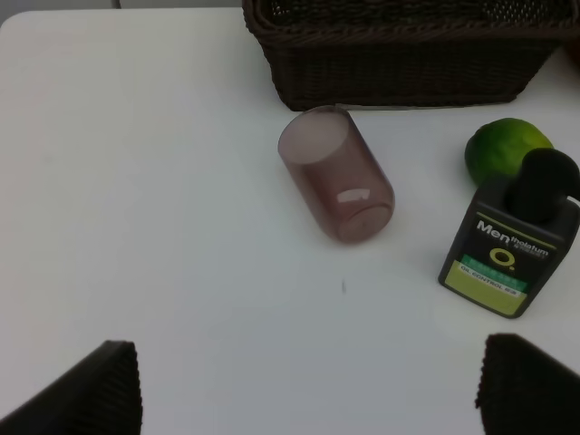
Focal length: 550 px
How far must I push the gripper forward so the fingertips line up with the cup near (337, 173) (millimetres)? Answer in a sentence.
Only counting the approach direction, the cup near (337, 173) is forward of the fingertip plane by 288 mm.
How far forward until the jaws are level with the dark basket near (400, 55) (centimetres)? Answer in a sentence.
The along-axis distance from the fingertips to the dark basket near (400, 55) works out to 39 cm.
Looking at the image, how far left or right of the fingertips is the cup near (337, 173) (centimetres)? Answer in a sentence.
The arm's lateral step to align the jaws with the cup near (337, 173) is 3 cm to the right.
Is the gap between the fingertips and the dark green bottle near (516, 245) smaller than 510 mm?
Yes.
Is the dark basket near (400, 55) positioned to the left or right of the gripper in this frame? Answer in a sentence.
To line up with the dark basket near (400, 55), the gripper must shift right.
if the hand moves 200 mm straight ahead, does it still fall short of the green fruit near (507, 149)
Yes.
